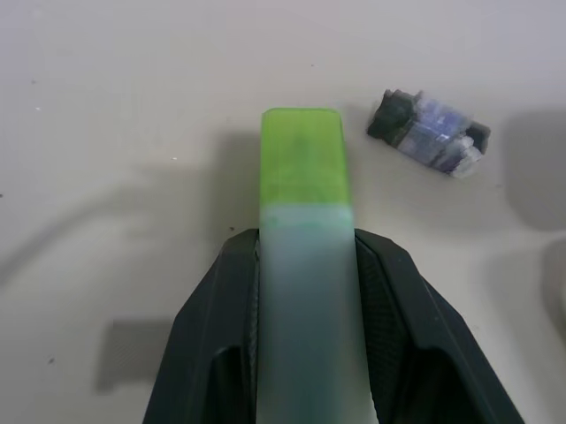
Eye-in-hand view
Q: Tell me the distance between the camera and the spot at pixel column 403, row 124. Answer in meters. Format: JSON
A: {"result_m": 0.113}
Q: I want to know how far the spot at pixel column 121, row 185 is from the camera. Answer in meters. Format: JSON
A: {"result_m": 0.110}
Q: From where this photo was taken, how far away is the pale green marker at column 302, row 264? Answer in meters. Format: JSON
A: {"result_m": 0.088}
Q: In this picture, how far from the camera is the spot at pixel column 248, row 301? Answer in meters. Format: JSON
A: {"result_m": 0.067}
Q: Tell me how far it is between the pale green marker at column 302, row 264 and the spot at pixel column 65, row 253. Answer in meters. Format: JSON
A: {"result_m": 0.070}
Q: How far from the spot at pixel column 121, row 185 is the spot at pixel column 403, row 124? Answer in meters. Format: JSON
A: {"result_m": 0.093}
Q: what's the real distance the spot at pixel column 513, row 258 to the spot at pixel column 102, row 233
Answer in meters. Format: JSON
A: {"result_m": 0.127}
